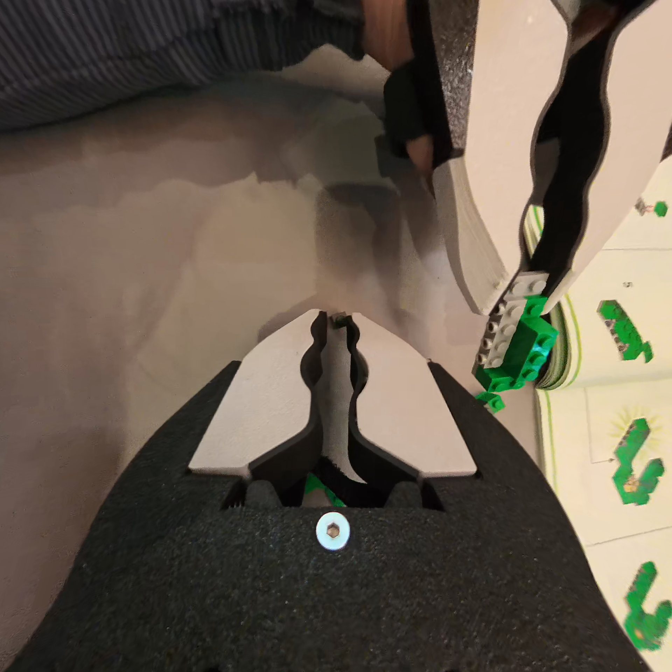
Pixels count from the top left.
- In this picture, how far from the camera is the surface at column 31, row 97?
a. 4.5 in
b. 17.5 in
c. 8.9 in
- a
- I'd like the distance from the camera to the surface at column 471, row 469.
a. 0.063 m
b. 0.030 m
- a
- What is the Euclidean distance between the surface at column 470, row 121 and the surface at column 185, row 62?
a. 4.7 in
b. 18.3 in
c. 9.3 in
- a
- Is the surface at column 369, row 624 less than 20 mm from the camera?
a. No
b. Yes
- a
